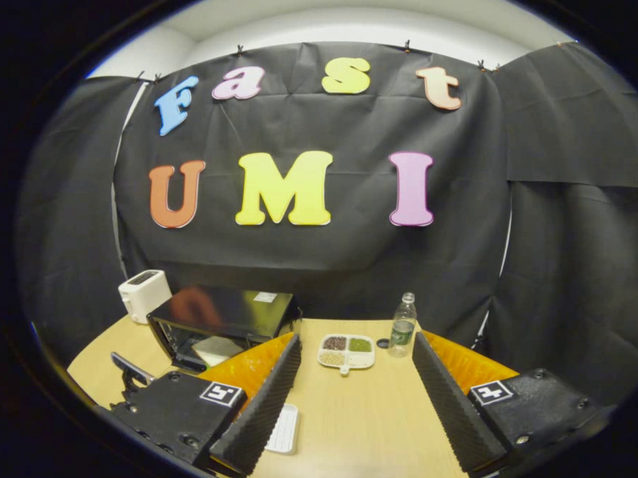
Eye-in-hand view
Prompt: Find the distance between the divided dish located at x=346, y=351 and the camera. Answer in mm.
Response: From the viewpoint of this photo, the divided dish located at x=346, y=351 is 564 millimeters away.

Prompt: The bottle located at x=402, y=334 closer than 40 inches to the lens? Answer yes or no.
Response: Yes.

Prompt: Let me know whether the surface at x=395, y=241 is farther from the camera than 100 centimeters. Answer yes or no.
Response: No.

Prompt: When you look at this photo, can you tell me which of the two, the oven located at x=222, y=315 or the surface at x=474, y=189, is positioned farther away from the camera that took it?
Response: In terms of distance to the camera, between the oven located at x=222, y=315 and the surface at x=474, y=189 the larger belongs to the surface at x=474, y=189.

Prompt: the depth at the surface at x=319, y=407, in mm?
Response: Relative to the camera, the surface at x=319, y=407 sits at a depth of 370 millimeters.

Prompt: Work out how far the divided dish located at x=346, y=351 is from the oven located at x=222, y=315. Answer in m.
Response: As the crow flies, the divided dish located at x=346, y=351 to the oven located at x=222, y=315 is 0.352 meters.

